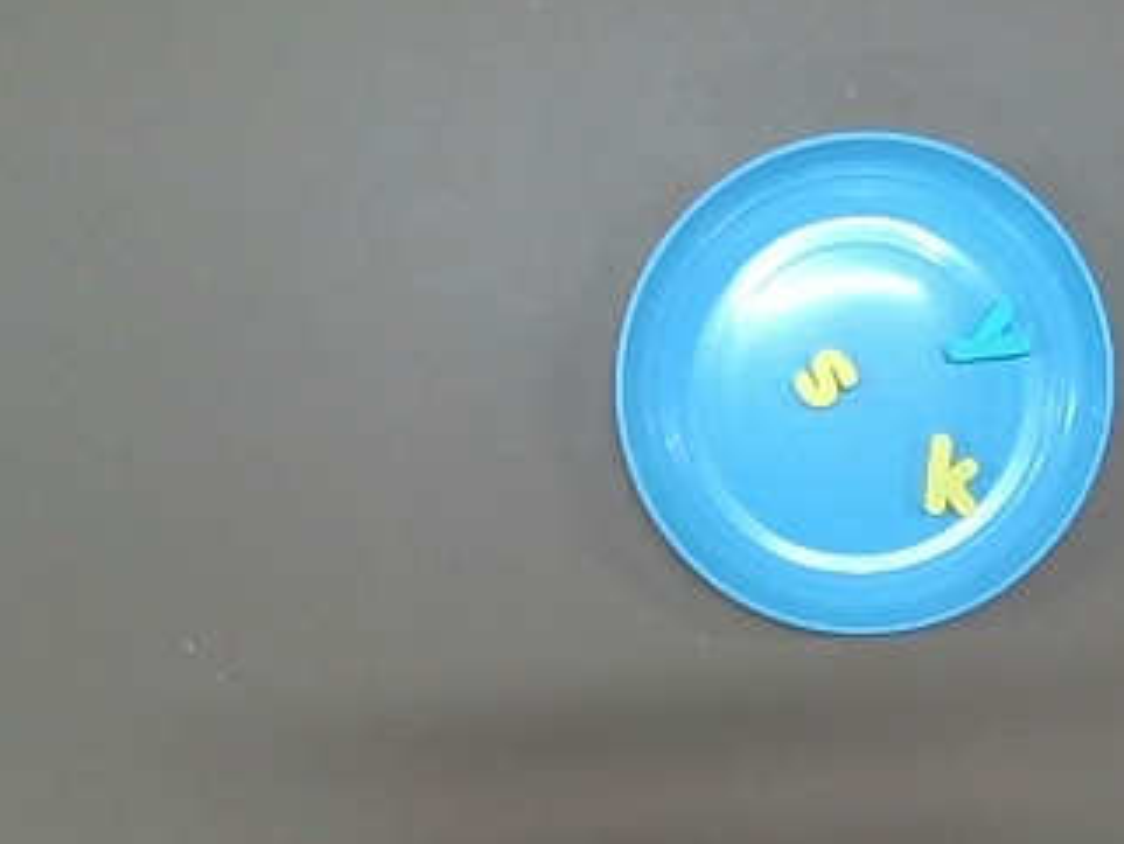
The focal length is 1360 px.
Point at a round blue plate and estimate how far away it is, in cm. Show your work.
Pixel: (870, 344)
Edge pixels: (864, 134), (864, 632)
Size in pixels = 632 - 134 = 498 px
Actual size ~ 19.6 cm
Depth = focal length * actual size / size in pixels = 1360 * 19.6 / 498 = 53.5 cm
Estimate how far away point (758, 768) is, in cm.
57.9
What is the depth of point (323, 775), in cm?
57.9
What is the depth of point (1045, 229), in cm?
53.1
